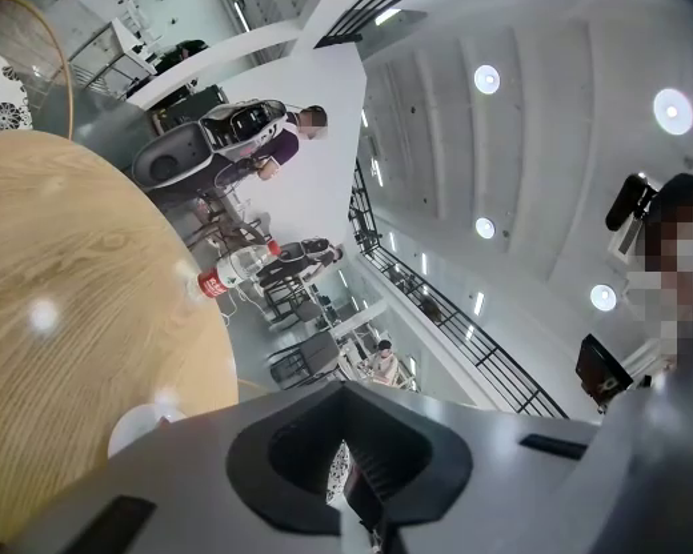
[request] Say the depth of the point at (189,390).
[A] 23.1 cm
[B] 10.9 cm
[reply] A
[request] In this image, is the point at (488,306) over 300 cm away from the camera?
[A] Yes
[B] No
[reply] A
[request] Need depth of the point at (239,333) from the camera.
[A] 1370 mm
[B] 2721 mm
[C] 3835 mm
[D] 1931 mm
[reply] D
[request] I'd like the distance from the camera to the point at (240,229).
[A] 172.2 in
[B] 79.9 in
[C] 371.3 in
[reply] B
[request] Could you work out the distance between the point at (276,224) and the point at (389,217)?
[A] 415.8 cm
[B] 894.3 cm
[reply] A
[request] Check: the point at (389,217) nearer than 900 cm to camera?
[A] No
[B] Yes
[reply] B
